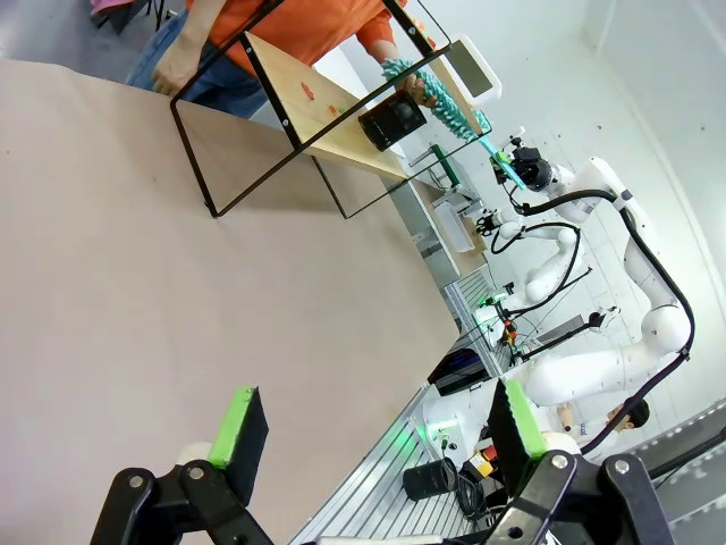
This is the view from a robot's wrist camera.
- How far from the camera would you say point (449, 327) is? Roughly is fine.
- I'd say 1153 millimetres.
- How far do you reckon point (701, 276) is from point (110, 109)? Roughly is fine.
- Around 4049 millimetres, point to point.
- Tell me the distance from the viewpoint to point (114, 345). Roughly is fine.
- Roughly 300 millimetres.
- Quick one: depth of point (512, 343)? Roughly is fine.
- Point (512, 343) sits about 2465 millimetres away.
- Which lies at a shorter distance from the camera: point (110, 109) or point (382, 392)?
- The nearer one is point (110, 109).
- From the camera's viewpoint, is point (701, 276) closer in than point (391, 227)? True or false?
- False.
